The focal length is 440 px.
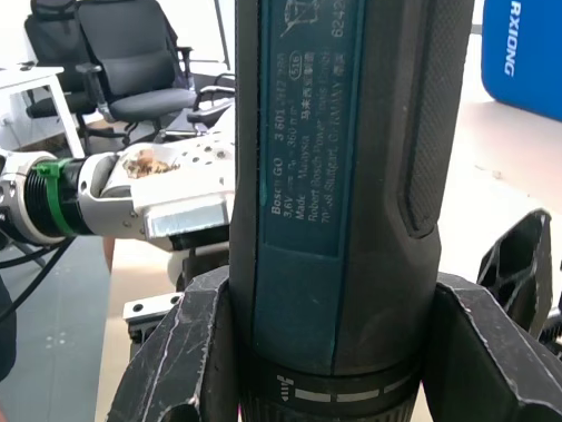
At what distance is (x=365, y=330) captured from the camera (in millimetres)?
68

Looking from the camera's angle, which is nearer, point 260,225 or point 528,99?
point 260,225

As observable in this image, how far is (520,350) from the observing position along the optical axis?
6.1 centimetres

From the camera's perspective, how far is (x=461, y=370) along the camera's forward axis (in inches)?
2.64

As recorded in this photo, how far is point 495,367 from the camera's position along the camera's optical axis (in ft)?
0.190

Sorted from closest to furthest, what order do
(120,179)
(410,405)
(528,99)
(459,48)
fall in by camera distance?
1. (459,48)
2. (410,405)
3. (120,179)
4. (528,99)

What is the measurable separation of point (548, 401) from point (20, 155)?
0.349 metres

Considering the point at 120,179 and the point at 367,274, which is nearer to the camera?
the point at 367,274

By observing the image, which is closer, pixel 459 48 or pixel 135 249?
pixel 459 48

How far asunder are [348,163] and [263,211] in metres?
0.015

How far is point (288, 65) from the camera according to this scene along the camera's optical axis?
62mm

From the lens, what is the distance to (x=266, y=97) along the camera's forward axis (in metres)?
0.064

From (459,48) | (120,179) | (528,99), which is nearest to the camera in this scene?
(459,48)

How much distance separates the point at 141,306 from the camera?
19.7 cm

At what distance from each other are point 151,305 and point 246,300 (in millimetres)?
137

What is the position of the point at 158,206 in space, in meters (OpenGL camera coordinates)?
(-0.054, 0.002, -0.193)

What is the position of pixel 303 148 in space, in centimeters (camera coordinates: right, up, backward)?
(0.3, 0.9, -6.3)

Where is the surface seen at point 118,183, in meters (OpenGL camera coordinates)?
(-0.104, 0.017, -0.282)

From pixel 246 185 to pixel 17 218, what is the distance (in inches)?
11.51

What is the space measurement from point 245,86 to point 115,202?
0.236 metres

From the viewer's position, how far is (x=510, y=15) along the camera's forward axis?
0.568 m

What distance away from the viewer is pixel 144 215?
0.196 m

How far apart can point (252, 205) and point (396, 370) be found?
0.038 metres
